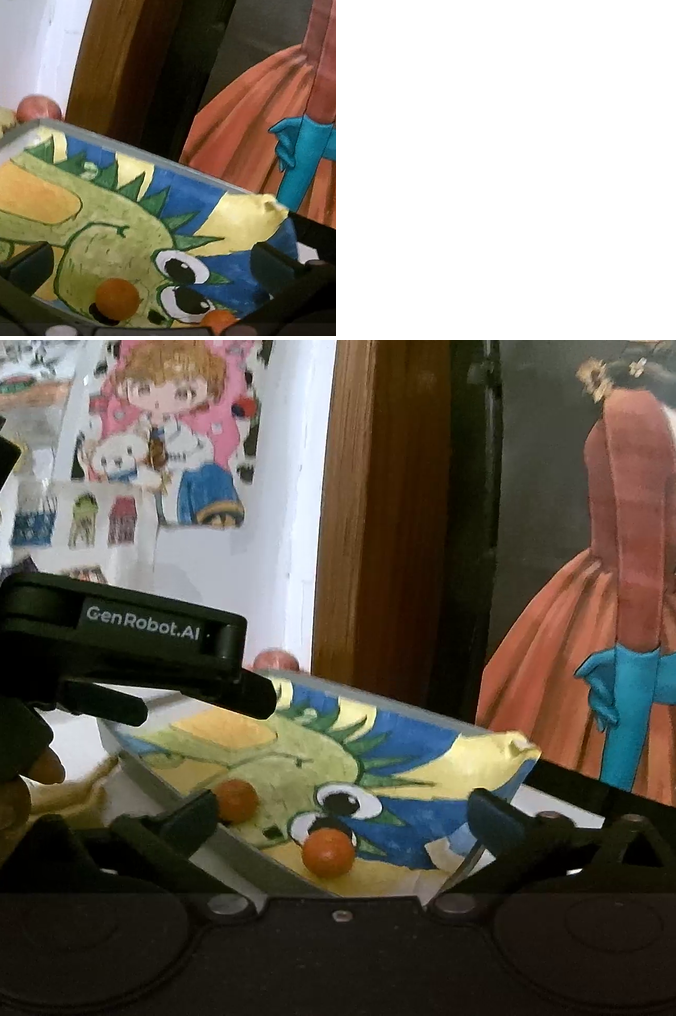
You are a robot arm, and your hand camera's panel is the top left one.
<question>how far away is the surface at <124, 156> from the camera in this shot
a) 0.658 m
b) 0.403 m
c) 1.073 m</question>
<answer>b</answer>
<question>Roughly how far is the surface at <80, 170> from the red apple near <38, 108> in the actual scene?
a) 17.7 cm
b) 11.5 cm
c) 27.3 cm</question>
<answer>b</answer>
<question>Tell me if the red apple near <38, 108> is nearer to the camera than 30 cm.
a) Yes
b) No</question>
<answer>b</answer>
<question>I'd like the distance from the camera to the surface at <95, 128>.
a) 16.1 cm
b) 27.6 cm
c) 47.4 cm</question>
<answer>c</answer>
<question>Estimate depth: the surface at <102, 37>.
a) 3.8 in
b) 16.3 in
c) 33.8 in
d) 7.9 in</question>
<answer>b</answer>
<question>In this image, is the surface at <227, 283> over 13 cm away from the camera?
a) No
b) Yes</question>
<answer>b</answer>
